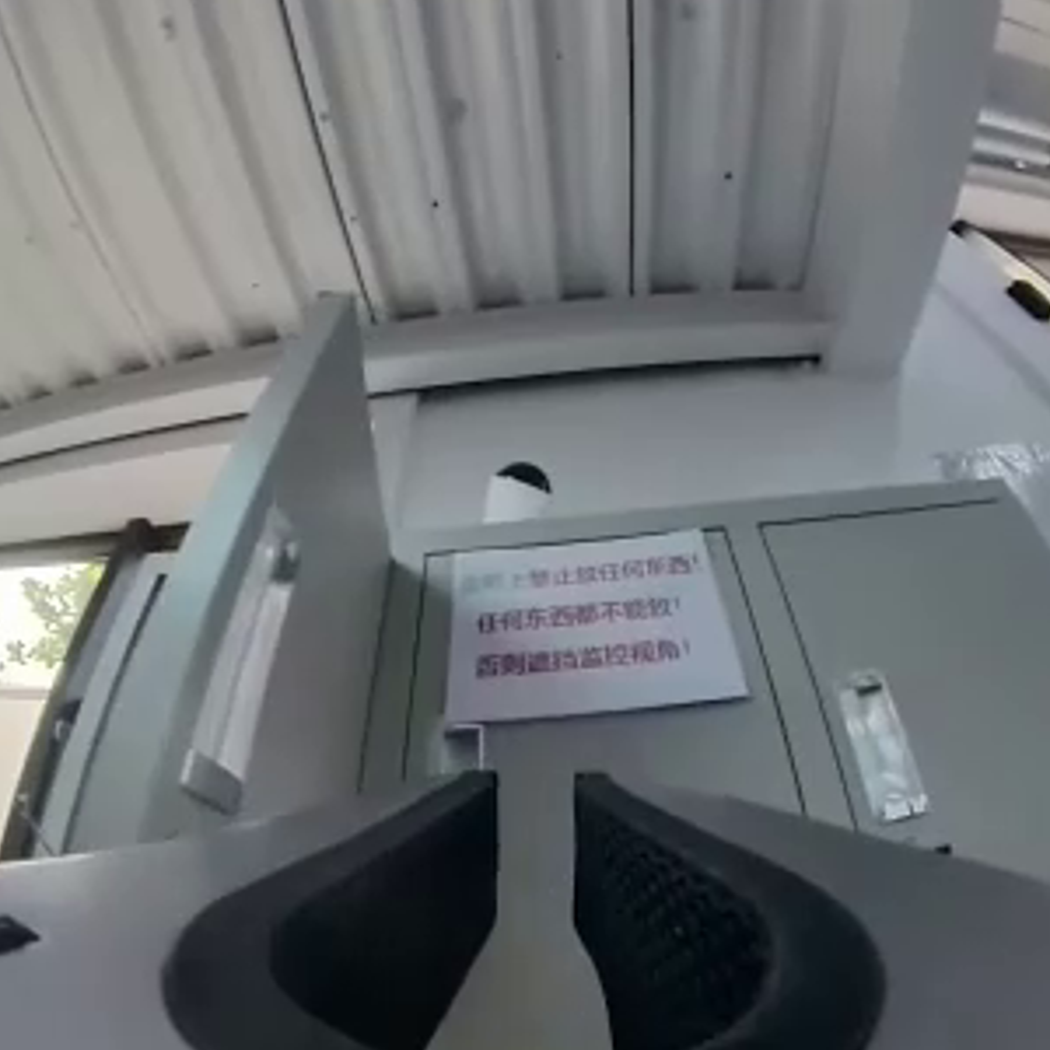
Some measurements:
Prompt: What is the length of the paper notice @ (x=593, y=631) at its widest or tallest, whichever is longer?
(a) 0.142 metres
(b) 0.213 metres
Response: b

Prompt: the depth at the paper notice @ (x=593, y=631)?
(a) 0.173 metres
(b) 0.389 metres
(c) 0.116 metres
(d) 0.260 metres
Response: b

